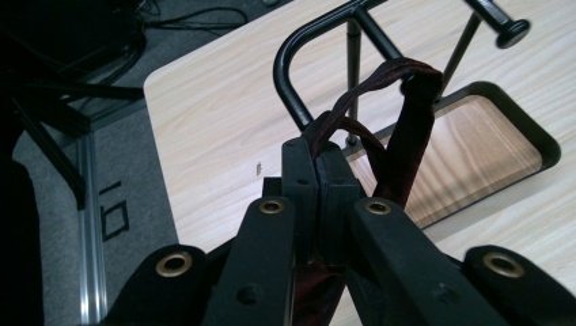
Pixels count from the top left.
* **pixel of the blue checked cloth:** not in this picture
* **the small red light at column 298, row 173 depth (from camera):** small red light not visible
